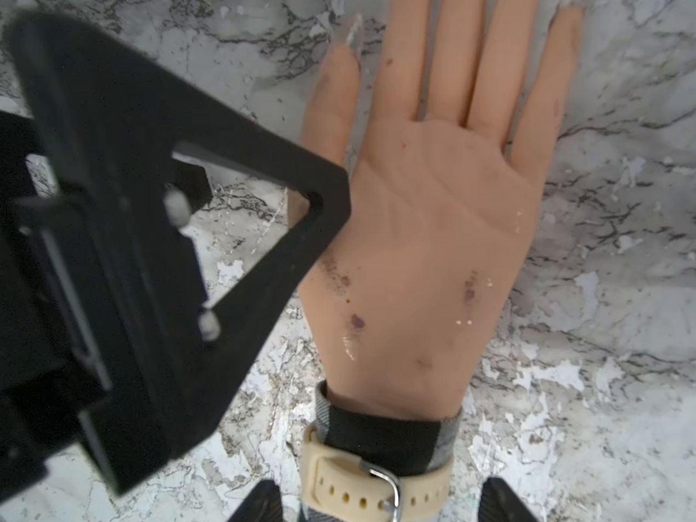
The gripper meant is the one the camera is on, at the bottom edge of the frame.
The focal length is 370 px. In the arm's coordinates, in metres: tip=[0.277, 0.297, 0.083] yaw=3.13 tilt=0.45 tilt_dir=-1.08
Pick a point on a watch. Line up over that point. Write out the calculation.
Watch: pixel (342, 488)
Spot straight below the gripper: (389, 456)
Gap right in the picture ~ -0.015 m
Gap up in the picture ~ -0.009 m
Picture right, in the arm's axes = (cos(yaw), sin(yaw)) = (cos(3.13), sin(3.13)) = (-1.000, 0.012)
Picture up, in the arm's axes = (-sin(yaw), cos(yaw)) = (-0.012, -1.000)
Move = gap right * picture right + gap up * picture up = -0.015 * (-1.000, 0.012) + (-0.009) * (-0.012, -1.000) = (0.015, 0.009) m
New position = tip + move = (0.277, 0.297) + (0.015, 0.009) = (0.292, 0.306) m
Length of the move = sqrt(0.015**2 + 0.009**2) = 0.017 m
Lined up to begin with (within 0.02 m)? 0.017 < 0.02, so yes
